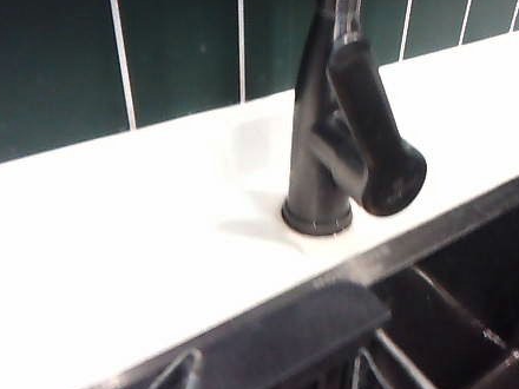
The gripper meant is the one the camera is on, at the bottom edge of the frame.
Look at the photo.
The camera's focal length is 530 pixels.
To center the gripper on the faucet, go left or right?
Right.
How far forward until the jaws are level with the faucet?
18.5 centimetres.
